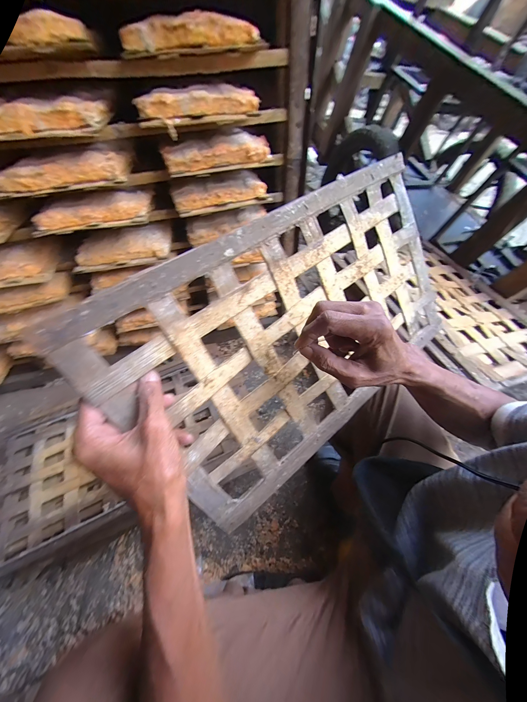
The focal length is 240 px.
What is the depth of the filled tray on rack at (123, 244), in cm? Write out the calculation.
Edges: (75, 254), (172, 241)
Actual size ~ 24.7 cm
Apparent size = sqrt((172 - 75)**2 + (254 - 241)**2) = 98 px
Depth = focal length * actual size / apparent size = 240 * 24.7 / 98 = 60.5 cm
